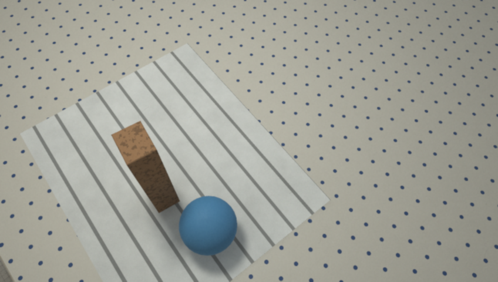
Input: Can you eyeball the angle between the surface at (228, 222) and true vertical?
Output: 42 degrees
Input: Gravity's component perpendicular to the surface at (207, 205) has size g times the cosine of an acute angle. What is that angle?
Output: 26 degrees
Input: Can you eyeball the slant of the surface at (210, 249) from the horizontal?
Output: 68 degrees
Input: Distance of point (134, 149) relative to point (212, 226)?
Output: 11.8 centimetres
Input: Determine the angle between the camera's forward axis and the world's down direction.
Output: 28 degrees
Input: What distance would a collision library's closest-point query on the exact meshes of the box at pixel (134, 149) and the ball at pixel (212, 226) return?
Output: 2.3 centimetres
